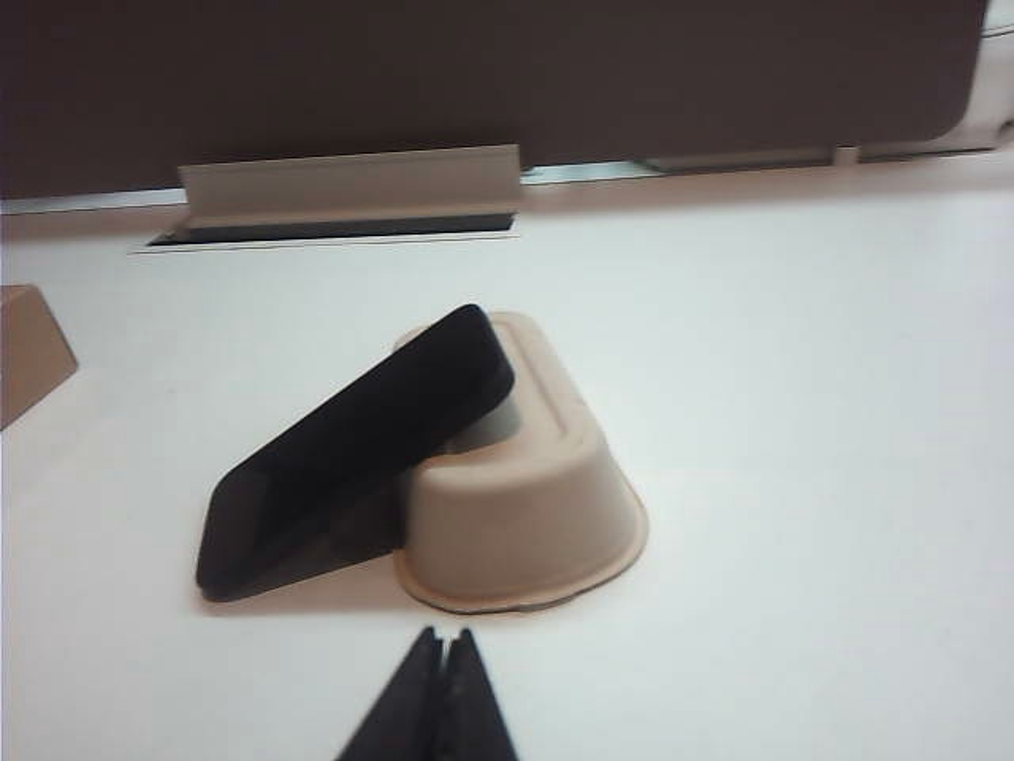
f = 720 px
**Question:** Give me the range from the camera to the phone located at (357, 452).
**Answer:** 31.1 cm

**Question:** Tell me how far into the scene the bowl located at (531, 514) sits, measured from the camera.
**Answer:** 28.7 cm

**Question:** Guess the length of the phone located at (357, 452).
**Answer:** 16.1 cm

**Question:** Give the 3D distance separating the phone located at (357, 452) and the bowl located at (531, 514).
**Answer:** 8.2 cm

